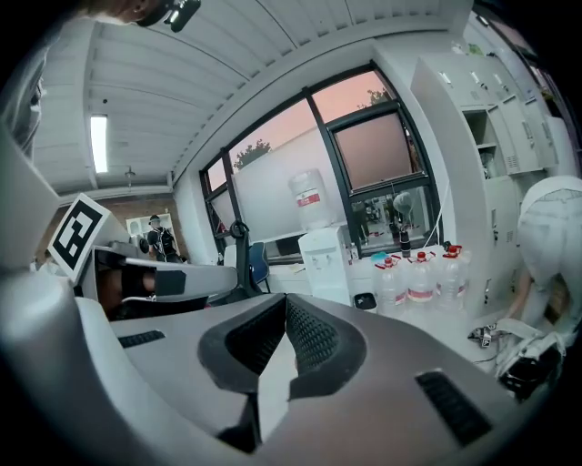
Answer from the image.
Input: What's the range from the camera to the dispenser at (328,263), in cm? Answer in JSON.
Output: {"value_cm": 97.4}
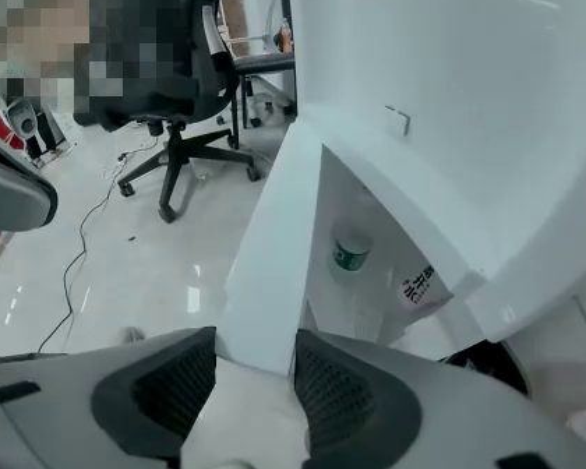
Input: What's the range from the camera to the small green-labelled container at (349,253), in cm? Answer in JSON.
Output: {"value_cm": 37.1}
